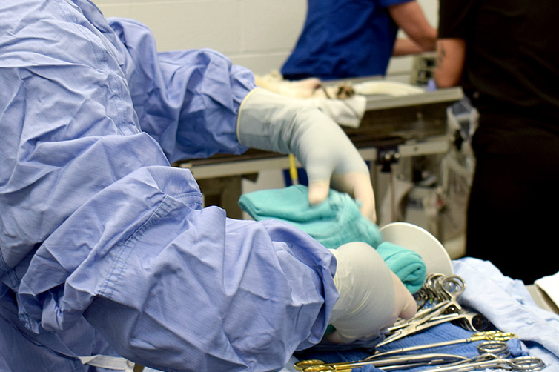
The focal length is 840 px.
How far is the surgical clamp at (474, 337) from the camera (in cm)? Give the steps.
Edge pixels: (366, 358), (517, 335)
Real size across the view ≈ 21.6 cm
Apparent size = √((517 - 366)² + (358 - 335)²) = 153 px
Depth = focal length · real size / apparent size = 840 · 21.6 / 153 = 118.6 cm
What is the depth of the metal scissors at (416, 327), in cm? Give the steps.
Edge pixels: (375, 344), (488, 325)
Real size across the view ≈ 17.0 cm
Apparent size = √((488 - 375)² + (344 - 325)²) = 115 px
Depth = focal length · real size / apparent size = 840 · 17.0 / 115 = 124.2 cm
